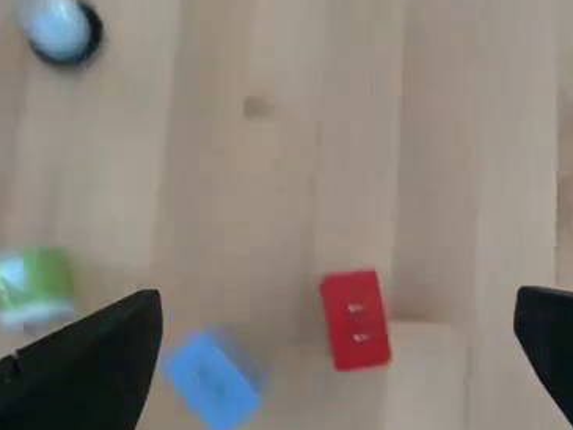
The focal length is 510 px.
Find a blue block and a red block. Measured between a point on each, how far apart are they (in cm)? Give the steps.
Blue block: at (203, 369), depth ≈ 24.1 cm
Red block: at (350, 289), depth ≈ 24.5 cm
Gap across the image ≈ 8.0 cm
Depth gap = 24.5 − 24.1 = 0.4 cm
Straight-line distance = √(gap across the image² + depth gap²) = √(8.0² + 0.4²) = 8.0 cm
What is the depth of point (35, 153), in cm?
31.5
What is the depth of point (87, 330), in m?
0.083
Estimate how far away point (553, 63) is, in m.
0.307
